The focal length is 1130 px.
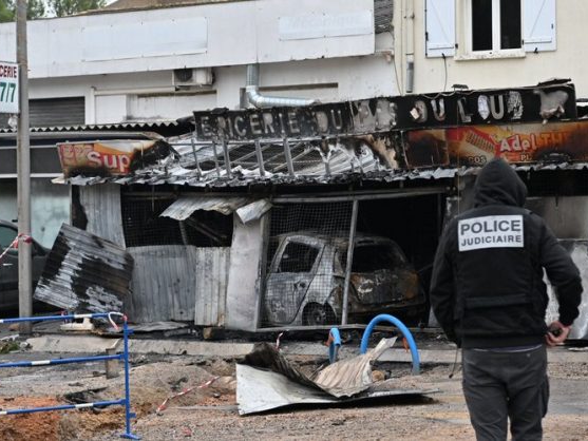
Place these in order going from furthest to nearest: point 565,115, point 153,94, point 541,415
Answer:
point 153,94, point 565,115, point 541,415

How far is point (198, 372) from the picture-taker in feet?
42.6

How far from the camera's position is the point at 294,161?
16547mm

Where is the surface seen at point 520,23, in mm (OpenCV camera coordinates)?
(3869, -3356, 19216)

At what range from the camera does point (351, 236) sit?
15.5 m

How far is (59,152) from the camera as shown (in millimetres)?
17613

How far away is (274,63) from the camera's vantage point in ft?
69.0

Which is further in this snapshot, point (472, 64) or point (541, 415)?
point (472, 64)

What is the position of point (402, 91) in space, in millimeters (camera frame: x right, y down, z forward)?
(1928, -2293, 19975)

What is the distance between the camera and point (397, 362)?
1405cm

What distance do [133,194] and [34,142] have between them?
5237mm

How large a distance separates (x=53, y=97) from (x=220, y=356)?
399 inches

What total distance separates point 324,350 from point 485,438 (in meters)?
8.74

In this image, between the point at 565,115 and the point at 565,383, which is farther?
the point at 565,115

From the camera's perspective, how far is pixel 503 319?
19.9 ft

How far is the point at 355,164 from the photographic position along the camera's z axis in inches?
615

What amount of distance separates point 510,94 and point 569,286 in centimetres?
853

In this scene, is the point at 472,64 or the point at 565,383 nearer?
the point at 565,383

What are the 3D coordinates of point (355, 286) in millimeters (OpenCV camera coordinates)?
(848, 914, 15604)

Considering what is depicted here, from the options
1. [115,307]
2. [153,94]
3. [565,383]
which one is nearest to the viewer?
[565,383]

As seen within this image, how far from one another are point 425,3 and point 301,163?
15.9 feet

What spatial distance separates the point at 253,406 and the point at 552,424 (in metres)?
2.70

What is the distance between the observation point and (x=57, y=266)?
664 inches
